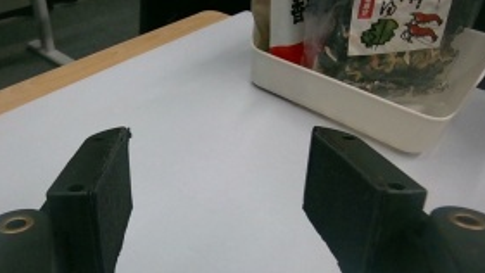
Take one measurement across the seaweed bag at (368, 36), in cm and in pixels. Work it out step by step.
Physical size ≈ 15.4 cm
Opposite edges: (306, 36), (456, 36)
Size in the image = 456 - 306 = 150 px
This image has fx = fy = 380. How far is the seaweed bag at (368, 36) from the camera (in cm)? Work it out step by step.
Distance = focal length * physical size / size in the image = 380 * 15.4 / 150 = 39.0 cm
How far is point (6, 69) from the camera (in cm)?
173.7
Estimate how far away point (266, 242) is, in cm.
28.9
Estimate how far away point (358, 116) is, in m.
0.388
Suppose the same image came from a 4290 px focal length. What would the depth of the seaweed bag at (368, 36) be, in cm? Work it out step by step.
Distance = focal length * physical size / size in the image = 4290 * 15.4 / 150 = 440.4 cm
